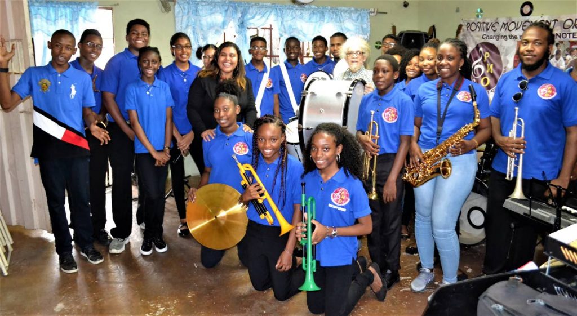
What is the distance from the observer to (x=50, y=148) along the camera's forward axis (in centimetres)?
402

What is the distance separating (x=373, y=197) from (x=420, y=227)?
46cm

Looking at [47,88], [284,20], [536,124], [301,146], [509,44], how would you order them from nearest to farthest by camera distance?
1. [536,124]
2. [47,88]
3. [301,146]
4. [509,44]
5. [284,20]

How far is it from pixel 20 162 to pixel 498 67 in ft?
21.2

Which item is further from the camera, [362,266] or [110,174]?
[110,174]

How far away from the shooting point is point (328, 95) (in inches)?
187

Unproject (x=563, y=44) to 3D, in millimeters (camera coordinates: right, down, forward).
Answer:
(3520, -1451, 6199)

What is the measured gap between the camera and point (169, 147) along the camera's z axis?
456 cm

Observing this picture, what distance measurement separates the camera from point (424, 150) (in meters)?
3.75

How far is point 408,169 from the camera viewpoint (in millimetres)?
3840

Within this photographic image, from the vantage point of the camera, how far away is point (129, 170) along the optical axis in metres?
4.67

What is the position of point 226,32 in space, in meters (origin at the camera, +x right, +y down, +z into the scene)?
(-1.03, -2.07, 7.96)

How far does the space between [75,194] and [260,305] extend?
6.30 feet

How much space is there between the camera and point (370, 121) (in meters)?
3.78

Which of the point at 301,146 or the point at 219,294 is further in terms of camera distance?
the point at 301,146

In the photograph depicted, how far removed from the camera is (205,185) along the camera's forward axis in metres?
3.92

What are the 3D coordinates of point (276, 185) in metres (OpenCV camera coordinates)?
(-0.09, 0.20, 3.61)

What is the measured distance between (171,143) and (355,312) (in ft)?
7.52

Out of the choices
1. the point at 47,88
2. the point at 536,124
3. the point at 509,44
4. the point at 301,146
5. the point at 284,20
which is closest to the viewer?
the point at 536,124

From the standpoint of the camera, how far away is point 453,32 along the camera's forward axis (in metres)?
8.62

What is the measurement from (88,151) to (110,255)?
1.04 metres

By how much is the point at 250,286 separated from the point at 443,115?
2045 millimetres

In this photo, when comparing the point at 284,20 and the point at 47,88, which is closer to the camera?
the point at 47,88
